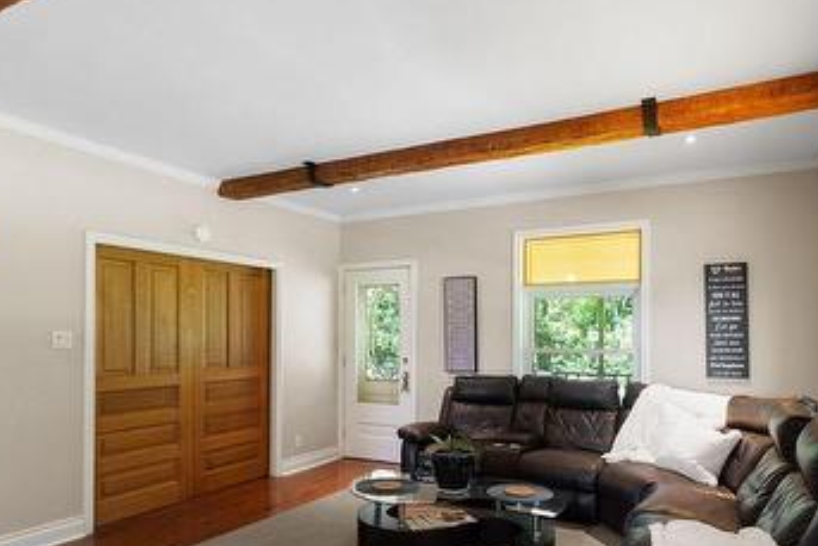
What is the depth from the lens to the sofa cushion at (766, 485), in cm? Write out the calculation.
Edge pixels: (783, 459), (739, 520)
True size parallel to the image plane ≈ 37.9 cm
Size in pixels = √((783 − 739)² + (520 − 459)²) = 75 px
Focal length ≈ 580 px
Depth = focal length × true size ÷ size in pixels = 580 × 37.9 ÷ 75 = 293.1 cm
